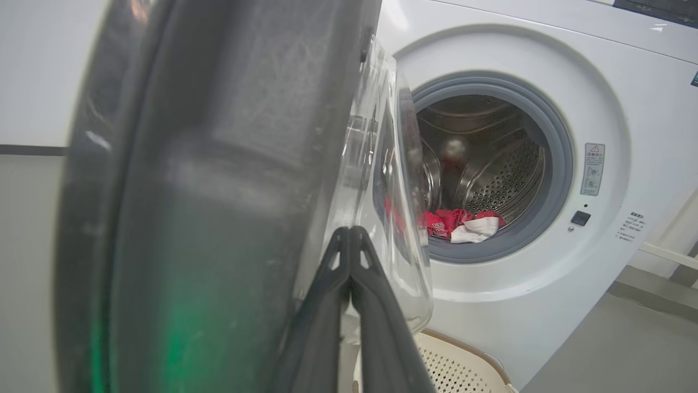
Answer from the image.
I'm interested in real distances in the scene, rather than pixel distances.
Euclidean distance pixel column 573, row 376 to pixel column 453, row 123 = 72.7 centimetres
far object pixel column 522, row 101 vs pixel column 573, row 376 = Pixel column 573, row 376
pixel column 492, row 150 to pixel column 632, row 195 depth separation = 30.6 centimetres
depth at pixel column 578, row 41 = 32.4 centimetres
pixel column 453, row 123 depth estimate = 67.2 centimetres
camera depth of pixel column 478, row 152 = 68.3 centimetres
